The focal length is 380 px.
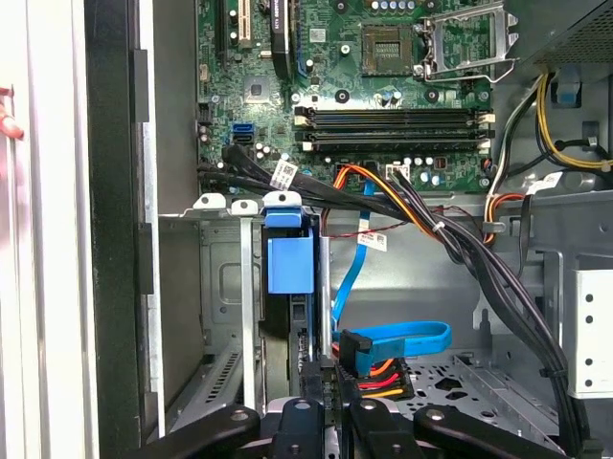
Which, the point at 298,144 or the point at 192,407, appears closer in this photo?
the point at 192,407

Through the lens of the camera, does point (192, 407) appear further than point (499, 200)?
No

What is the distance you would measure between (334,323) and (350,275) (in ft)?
0.130

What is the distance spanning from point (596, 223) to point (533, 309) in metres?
0.058

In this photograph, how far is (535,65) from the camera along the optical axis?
11.35 inches

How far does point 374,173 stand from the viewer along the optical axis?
0.275 m

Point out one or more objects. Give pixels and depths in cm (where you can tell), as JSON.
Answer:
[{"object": "blue data cable", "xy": [402, 337]}, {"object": "disk", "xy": [301, 323], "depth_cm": 18.4}]

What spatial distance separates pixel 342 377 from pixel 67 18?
0.384 m

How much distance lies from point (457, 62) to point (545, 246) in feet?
0.548

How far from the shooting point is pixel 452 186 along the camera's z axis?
319 mm

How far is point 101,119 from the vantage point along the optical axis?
160 mm

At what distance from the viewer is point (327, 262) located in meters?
0.190

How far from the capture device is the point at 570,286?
0.590 feet

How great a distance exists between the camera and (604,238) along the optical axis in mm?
200

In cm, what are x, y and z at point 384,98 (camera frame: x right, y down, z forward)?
(6.6, -11.0, 31.0)

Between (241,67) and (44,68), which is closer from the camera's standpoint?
(241,67)

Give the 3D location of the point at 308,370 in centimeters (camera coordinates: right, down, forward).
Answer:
(0.2, 5.6, 15.6)

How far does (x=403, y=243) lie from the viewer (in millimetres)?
338
